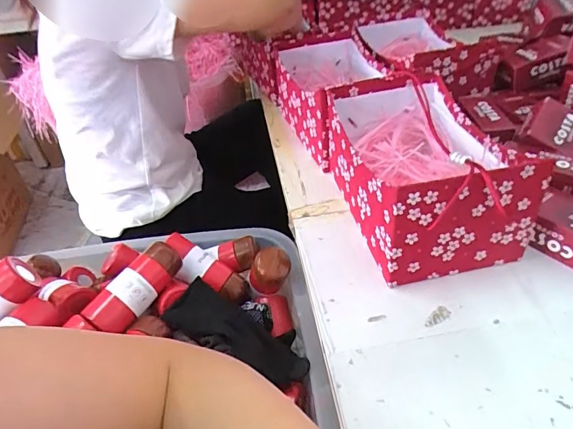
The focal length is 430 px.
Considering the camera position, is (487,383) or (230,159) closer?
(487,383)

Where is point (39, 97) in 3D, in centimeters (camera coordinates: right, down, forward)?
(-60.4, -28.7, 104.6)

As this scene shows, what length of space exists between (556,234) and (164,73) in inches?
21.98

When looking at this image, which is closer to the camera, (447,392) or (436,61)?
(447,392)

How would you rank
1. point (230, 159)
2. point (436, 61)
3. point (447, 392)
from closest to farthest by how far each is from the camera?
point (447, 392)
point (436, 61)
point (230, 159)

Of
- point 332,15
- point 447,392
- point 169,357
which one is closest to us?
point 169,357

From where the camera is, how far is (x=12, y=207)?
1.667 meters

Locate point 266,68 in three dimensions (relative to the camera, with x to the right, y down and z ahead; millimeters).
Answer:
(-35, -252, 735)

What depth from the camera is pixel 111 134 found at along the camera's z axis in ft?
2.223

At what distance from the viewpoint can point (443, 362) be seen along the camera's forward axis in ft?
1.151

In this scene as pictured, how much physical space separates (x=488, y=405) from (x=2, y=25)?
1.926m

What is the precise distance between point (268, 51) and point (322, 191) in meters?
0.286

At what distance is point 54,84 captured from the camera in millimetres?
671

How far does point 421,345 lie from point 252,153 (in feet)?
2.618

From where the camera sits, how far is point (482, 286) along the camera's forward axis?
409 millimetres

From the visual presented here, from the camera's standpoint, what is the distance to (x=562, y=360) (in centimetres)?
34.3

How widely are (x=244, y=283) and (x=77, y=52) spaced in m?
0.400

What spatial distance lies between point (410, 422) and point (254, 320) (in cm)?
24.4

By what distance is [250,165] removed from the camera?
1.104 meters

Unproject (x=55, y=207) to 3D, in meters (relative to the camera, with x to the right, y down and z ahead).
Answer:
(-0.986, -0.028, 1.823)

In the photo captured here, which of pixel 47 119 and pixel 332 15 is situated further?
pixel 47 119

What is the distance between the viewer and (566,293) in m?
0.395

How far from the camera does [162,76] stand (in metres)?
0.664
